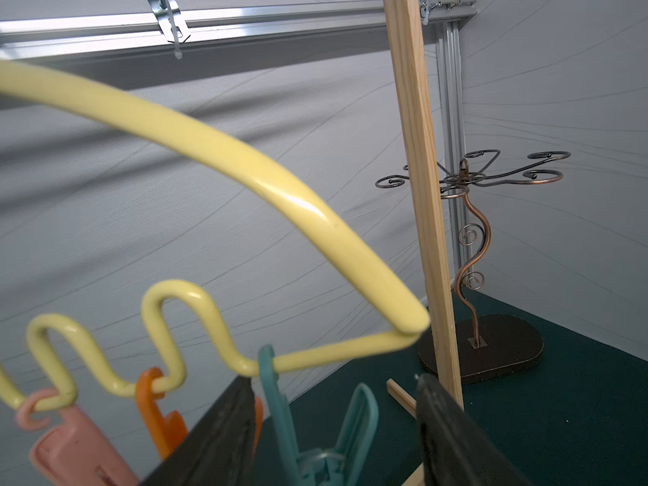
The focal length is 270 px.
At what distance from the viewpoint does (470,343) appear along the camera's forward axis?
0.499 metres

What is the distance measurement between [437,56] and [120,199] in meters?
0.609

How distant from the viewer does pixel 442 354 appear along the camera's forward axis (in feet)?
1.015

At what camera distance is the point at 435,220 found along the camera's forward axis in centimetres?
24.3

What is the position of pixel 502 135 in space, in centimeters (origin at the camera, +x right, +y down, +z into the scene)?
(35.4, -19.9, 51.5)

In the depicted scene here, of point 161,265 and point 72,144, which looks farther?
point 161,265

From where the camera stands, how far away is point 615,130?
0.375 meters

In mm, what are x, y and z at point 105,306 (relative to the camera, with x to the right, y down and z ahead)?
(-288, 79, 378)

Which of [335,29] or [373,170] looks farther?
[373,170]

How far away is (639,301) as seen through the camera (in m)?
0.421

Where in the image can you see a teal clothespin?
(323,470)

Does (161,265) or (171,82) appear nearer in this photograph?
(171,82)

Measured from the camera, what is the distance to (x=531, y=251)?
1.789ft

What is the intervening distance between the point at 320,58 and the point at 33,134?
14.72 inches

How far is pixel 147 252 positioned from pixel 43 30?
0.233 metres

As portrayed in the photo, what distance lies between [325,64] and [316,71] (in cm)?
2.1

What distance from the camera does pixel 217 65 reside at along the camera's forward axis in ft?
1.208

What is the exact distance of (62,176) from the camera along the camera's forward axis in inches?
12.89
